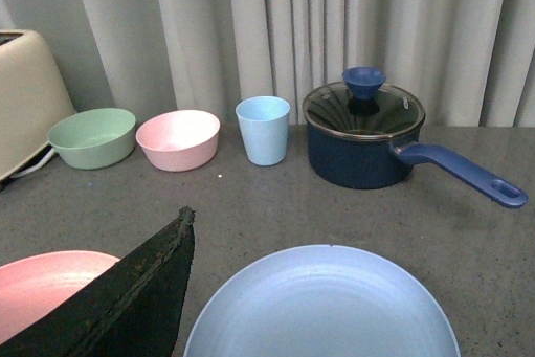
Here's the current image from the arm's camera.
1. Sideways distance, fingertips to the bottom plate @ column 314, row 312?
Left: 2.1 cm
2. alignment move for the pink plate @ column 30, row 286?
Left: 29.7 cm / down: 25.8 cm
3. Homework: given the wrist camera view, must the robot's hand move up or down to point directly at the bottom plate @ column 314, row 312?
Down
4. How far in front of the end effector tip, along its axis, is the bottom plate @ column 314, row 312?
18.2 cm
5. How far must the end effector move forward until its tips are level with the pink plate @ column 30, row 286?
19.6 cm
